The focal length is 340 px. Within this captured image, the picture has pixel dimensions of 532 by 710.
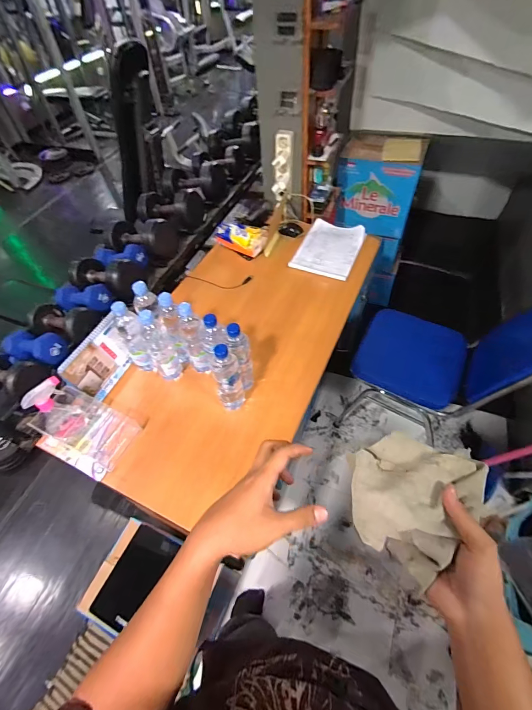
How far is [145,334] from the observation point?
861 millimetres

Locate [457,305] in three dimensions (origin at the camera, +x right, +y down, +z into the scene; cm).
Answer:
(129.9, -33.9, 234.2)

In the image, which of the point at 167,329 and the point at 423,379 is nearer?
the point at 167,329

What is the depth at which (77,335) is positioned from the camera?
100.3 centimetres

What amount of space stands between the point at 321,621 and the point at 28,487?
156.4 centimetres

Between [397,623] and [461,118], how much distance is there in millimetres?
2073

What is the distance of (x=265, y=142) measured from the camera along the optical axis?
1.375 m

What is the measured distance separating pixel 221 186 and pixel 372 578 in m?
1.821

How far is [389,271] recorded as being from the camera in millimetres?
2083

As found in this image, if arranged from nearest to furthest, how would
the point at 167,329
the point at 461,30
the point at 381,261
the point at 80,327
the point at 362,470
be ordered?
the point at 362,470 → the point at 167,329 → the point at 80,327 → the point at 461,30 → the point at 381,261

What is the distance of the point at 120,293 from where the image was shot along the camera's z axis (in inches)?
43.99

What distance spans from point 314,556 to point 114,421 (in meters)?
1.033

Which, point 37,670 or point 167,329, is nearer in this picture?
point 167,329

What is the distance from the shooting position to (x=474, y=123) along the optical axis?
1480 millimetres

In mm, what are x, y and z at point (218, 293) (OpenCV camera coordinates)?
(-175, -226, 1246)

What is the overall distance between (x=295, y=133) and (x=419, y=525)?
4.629ft

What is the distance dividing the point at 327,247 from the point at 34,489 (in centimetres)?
188.9

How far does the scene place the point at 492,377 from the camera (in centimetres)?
134.4

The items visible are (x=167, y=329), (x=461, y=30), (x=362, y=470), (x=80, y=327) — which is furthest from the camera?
(x=461, y=30)

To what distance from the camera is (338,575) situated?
1.376 metres

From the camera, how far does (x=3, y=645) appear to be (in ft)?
4.506

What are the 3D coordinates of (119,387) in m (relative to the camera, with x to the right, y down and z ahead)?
(-0.436, 0.096, 1.004)

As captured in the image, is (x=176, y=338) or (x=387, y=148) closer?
(x=176, y=338)
